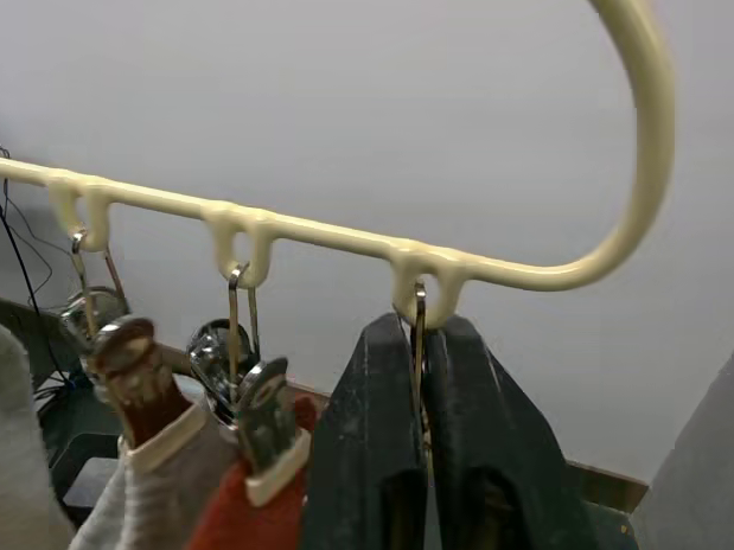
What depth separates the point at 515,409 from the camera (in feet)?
0.229

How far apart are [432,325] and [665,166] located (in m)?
0.047

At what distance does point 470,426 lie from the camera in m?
0.066

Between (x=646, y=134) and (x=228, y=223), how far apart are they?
8.3 cm

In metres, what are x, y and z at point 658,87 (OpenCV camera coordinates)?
(0.045, -0.029, 0.070)

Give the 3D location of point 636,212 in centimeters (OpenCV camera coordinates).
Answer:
(4.5, -1.0, 7.7)

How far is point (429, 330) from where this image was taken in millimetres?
87

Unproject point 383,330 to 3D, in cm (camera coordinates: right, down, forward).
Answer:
(0.3, 1.0, 8.4)

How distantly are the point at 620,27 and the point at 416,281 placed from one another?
54 millimetres

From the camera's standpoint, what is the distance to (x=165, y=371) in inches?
5.52

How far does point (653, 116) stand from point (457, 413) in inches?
2.17

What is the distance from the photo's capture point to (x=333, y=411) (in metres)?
0.071

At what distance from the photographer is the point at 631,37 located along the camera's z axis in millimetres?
68

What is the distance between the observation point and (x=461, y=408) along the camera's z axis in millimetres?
69

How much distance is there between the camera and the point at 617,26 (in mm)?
69

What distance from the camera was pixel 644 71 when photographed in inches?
2.74
